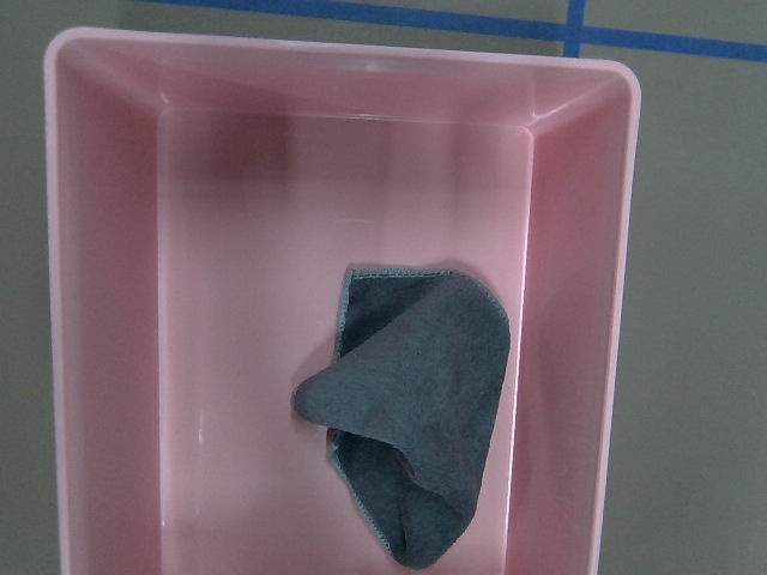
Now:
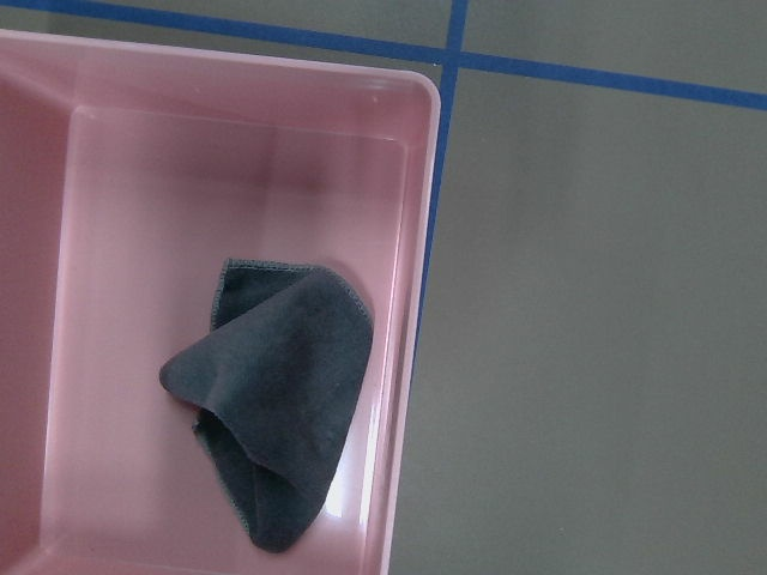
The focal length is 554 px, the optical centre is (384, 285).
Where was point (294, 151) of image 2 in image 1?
[412, 145]
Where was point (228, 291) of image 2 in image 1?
[353, 304]
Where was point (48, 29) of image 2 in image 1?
[119, 20]
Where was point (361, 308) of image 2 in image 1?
[500, 311]
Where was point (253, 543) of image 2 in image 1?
[398, 562]
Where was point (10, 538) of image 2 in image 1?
out of view
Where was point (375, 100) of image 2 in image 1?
[539, 87]
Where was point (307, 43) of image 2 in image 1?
[419, 24]
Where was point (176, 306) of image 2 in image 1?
[295, 324]
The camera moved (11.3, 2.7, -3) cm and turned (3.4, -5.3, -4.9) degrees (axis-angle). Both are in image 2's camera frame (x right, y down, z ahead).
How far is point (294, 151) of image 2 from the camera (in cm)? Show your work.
Match in image 1: (412, 145)
Lens distortion: small
Without the rotation = (412, 145) rotated by (-3.4, 5.3, 4.9) degrees = (473, 183)
Disparity in x = 473 − 294 = 179 px
Pixels from centre = 473 − 384 = 89 px
Depth = (focal length × move right − pixels from centre × move ahead) ÷ disparity = (554 × 11.3 − 89 × (-3)) ÷ 179 = (6260.2 − (-267)) ÷ 179 = 6527.2 ÷ 179 = 36.5 cm
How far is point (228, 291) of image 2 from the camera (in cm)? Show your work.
Match in image 1: (353, 304)
Lens distortion: small
Without the rotation = (353, 304) rotated by (-3.4, 5.3, 4.9) degrees = (401, 336)
Disparity in x = 401 − 228 = 173 px
Pixels from centre = 401 − 384 = 17 px
Depth = (focal length × move right − pixels from centre × move ahead) ÷ disparity = (554 × 11.3 − 17 × (-3)) ÷ 173 = (6260.2 − (-51)) ÷ 173 = 6311.2 ÷ 173 = 36.5 cm
